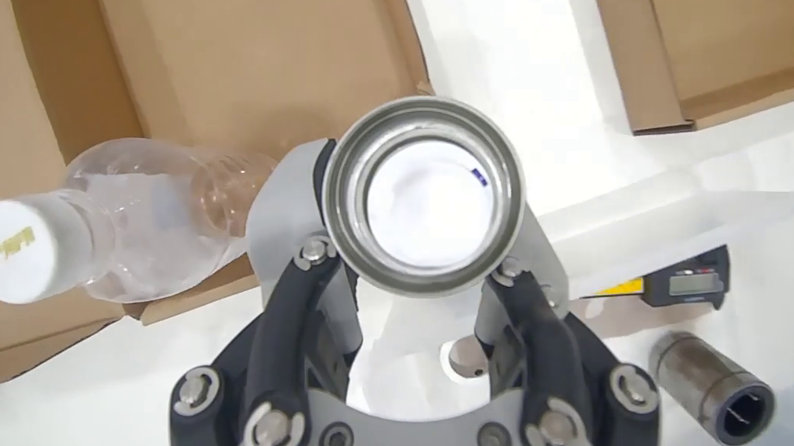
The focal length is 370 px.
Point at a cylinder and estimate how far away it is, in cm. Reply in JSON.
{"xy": [710, 385], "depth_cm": 24.2}
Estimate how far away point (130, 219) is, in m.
0.14
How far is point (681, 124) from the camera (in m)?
0.23
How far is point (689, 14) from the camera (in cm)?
28.2
